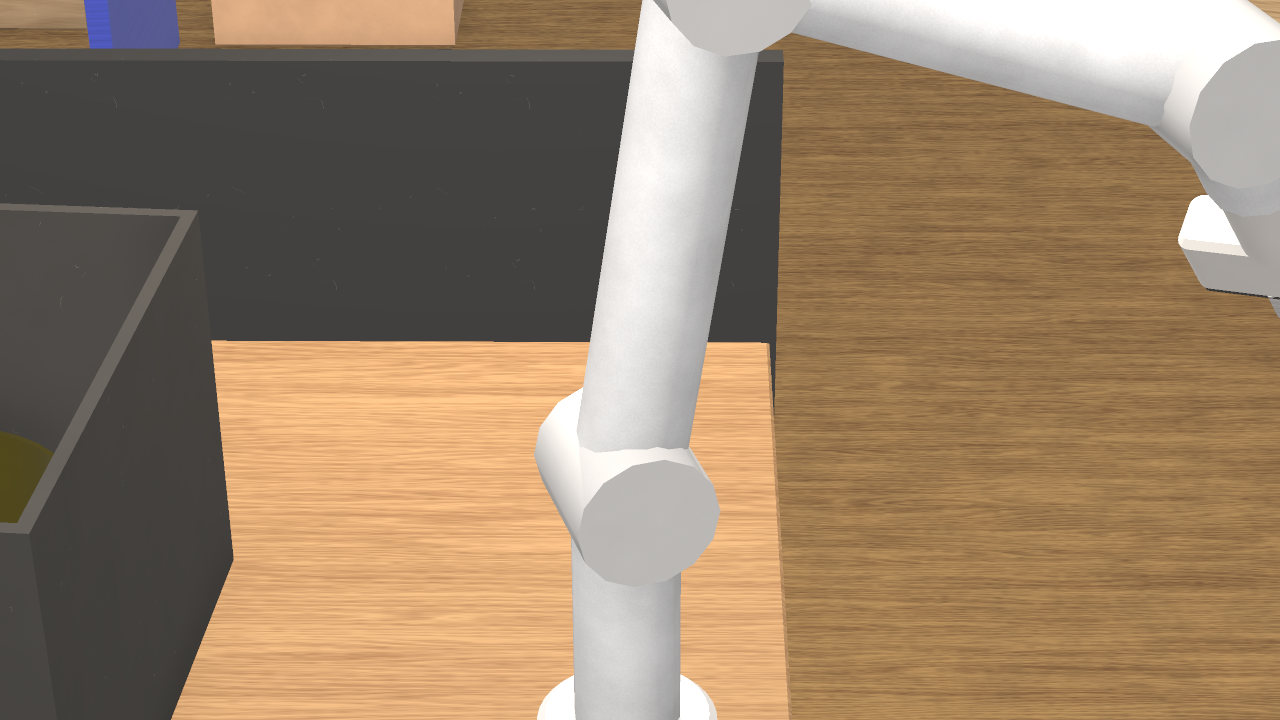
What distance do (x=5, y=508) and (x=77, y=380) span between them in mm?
83

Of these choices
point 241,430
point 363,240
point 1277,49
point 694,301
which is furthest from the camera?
point 363,240

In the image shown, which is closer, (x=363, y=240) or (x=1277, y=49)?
(x=1277, y=49)

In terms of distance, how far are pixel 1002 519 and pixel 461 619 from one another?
1.78m

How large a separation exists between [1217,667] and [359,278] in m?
1.41

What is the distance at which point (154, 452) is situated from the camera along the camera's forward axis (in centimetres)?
124.8

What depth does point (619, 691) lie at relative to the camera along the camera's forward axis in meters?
1.21

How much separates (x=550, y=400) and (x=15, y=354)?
35.4cm

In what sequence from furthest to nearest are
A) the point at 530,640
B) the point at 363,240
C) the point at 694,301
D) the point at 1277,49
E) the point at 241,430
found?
1. the point at 363,240
2. the point at 241,430
3. the point at 530,640
4. the point at 694,301
5. the point at 1277,49

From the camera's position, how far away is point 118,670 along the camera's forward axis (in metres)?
1.20

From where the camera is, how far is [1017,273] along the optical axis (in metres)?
3.62

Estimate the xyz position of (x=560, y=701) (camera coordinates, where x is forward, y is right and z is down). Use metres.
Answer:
(1.256, -0.039, 0.170)

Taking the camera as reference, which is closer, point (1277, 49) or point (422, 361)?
point (1277, 49)

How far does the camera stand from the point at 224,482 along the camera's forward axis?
4.578ft

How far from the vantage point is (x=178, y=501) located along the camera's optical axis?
1.30m

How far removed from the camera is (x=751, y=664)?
1339 millimetres

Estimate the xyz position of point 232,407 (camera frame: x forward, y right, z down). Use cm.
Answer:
(156.8, -25.3, 2.9)

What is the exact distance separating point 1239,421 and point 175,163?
1.91 m

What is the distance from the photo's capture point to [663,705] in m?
1.22

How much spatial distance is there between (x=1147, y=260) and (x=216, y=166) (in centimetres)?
218.8

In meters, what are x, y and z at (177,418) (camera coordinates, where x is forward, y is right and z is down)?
(1.289, -0.236, 0.030)

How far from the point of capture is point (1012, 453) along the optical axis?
10.499 ft
